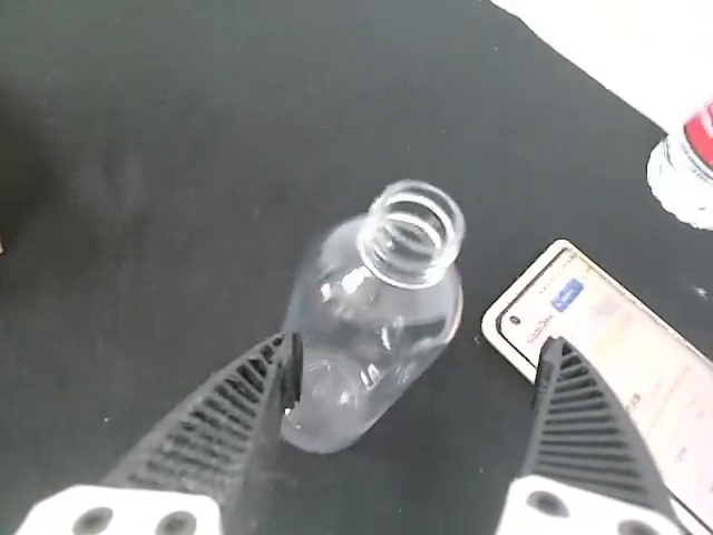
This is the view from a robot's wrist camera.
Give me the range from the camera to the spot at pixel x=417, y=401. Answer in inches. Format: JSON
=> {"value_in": 7.9}
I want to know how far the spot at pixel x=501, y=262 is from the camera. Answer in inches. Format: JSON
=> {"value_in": 9.6}
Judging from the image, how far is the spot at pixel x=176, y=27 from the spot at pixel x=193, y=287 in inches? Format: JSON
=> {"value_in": 6.5}
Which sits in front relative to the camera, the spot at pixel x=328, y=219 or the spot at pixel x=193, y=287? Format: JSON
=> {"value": "spot at pixel x=193, y=287"}
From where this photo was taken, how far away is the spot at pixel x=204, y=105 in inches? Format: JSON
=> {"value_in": 10.2}
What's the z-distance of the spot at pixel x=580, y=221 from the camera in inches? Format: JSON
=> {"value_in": 10.7}
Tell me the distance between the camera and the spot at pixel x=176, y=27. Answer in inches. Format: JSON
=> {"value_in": 11.2}
